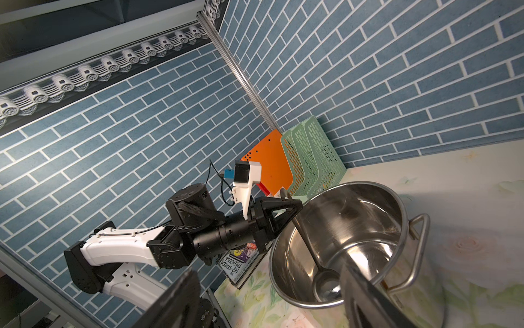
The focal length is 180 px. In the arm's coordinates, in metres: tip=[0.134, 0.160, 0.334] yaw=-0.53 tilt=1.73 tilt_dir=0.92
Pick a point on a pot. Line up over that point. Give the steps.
Pot: pixel (368, 204)
Spot straight below the gripper: below the image
Offset right in the image ≈ 0.125 m
Offset up in the image ≈ 0.293 m
Image right, in the arm's axes = (cos(yaw), sin(yaw)) = (cos(-0.53), sin(-0.53)) = (0.863, -0.506)
Image up, in the arm's axes = (-sin(yaw), cos(yaw)) = (0.506, 0.863)
Move = offset right × image right + offset up × image up = 0.125 × (0.863, -0.506) + 0.293 × (0.506, 0.863) = (0.256, 0.190) m
New position = tip + move = (0.134, 0.160) + (0.256, 0.190) = (0.390, 0.350) m
Distance to move = √(0.256² + 0.190²) = 0.319 m
Lined up before moving (within 0.02 m)? 0.319 ≥ 0.02, so no
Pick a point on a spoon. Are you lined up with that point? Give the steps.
Spoon: pixel (307, 244)
Spot straight below the gripper: below the image
Offset right in the image ≈ -0.033 m
Offset up in the image ≈ 0.291 m
Image right, in the arm's axes = (cos(yaw), sin(yaw)) = (cos(-0.53), sin(-0.53)) = (0.863, -0.506)
Image up, in the arm's axes = (-sin(yaw), cos(yaw)) = (0.506, 0.863)
Move = offset right × image right + offset up × image up = -0.033 × (0.863, -0.506) + 0.291 × (0.506, 0.863) = (0.119, 0.268) m
New position = tip + move = (0.134, 0.160) + (0.119, 0.268) = (0.253, 0.428) m
Distance to move = √(0.119² + 0.268²) = 0.293 m
Lined up (within 0.02 m)? 0.293 ≥ 0.02, so no
